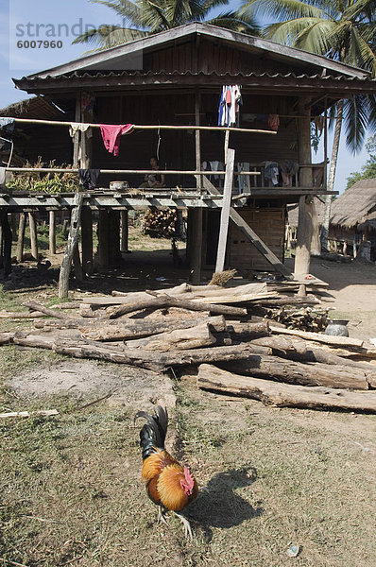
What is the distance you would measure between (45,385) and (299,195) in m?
10.6

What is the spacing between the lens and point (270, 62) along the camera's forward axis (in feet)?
48.9

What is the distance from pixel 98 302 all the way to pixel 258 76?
320 inches

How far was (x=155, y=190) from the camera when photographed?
12.9m

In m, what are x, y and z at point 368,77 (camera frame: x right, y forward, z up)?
(5.09, 13.58, 5.78)

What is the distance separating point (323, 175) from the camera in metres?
14.7

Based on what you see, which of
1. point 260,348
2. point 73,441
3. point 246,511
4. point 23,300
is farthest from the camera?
point 23,300

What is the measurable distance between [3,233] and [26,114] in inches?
153

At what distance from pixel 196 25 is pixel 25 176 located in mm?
6409

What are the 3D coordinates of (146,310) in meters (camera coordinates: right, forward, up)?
(-0.70, 8.16, -0.46)

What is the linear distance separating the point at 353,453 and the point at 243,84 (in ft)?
34.9

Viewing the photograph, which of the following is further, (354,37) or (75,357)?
(354,37)

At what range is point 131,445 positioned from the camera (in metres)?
5.04

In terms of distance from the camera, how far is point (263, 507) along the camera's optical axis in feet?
14.0

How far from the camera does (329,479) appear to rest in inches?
188

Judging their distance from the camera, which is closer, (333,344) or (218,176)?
(333,344)

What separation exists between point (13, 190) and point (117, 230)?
932cm

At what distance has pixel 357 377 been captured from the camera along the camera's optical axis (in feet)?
22.4

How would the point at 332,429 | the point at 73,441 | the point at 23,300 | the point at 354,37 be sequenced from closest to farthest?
the point at 73,441, the point at 332,429, the point at 23,300, the point at 354,37

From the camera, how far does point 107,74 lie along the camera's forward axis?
14352 millimetres

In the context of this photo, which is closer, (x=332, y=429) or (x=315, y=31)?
(x=332, y=429)

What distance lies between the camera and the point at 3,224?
1559cm

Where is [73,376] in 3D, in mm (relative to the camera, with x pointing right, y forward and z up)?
(-1609, 6762, -1304)
